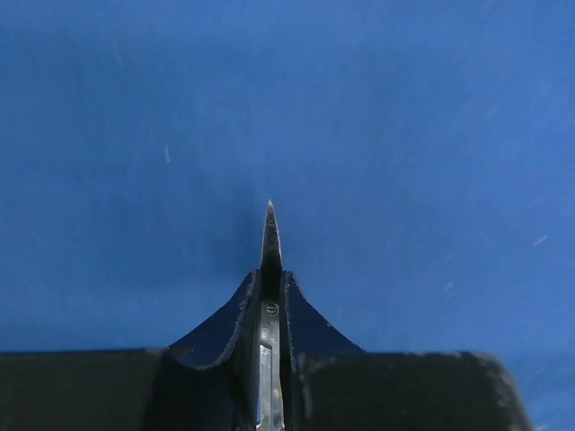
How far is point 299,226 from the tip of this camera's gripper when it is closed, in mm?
36

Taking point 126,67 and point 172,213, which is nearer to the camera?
point 126,67

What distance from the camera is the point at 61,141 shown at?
148 mm

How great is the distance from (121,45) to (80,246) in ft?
0.304

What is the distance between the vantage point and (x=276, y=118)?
0.155m

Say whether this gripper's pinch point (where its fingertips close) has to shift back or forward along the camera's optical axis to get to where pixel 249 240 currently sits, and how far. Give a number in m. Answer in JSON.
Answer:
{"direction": "forward", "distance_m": 0.026}

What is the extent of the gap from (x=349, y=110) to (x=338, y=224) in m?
0.055

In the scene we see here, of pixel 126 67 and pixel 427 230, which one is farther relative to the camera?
pixel 427 230

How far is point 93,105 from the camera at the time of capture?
0.144 meters

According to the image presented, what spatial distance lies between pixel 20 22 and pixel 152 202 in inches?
3.24

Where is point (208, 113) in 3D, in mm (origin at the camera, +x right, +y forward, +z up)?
(-36, 151, 45)

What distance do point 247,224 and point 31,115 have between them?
0.331ft

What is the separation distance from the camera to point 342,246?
0.183 meters

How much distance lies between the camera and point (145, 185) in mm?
159

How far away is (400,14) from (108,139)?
0.443 ft

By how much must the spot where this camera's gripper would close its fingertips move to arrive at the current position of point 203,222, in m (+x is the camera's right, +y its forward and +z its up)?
(-0.035, 0.020, 0.023)

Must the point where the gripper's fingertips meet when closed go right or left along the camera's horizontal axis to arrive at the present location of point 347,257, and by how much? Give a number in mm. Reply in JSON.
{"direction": "right", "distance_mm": 37}

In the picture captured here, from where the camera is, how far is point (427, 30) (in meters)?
0.149

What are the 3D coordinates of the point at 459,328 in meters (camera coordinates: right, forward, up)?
(0.102, 0.214, -0.068)

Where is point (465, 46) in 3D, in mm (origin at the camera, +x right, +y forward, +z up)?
(76, 154, 76)

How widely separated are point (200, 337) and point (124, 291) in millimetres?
116

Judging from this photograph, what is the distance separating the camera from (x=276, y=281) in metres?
0.129

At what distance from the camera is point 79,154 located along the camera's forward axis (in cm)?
15.0

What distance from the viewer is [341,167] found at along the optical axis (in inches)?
6.56

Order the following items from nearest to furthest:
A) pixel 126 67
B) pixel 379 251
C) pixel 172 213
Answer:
pixel 126 67, pixel 172 213, pixel 379 251

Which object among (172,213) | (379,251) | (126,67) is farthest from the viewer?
(379,251)

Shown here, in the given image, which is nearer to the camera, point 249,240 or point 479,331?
point 249,240
